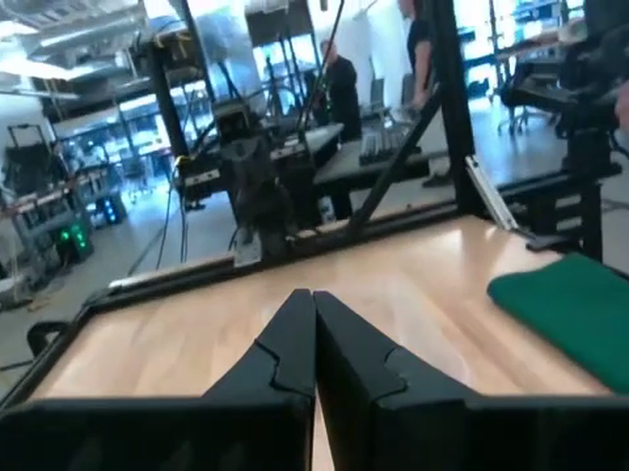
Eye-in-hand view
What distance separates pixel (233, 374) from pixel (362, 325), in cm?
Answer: I'd say 3.1 centimeters.
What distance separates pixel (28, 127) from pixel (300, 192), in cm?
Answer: I'd say 511.1 centimeters.
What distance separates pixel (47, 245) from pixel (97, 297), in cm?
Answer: I'd say 460.8 centimeters.
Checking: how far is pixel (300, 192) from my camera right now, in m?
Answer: The camera is 1.093 meters from pixel (300, 192).
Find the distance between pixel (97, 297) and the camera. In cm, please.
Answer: The camera is 77.4 centimeters from pixel (97, 297).
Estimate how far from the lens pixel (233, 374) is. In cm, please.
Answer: Depth: 6.4 centimeters.
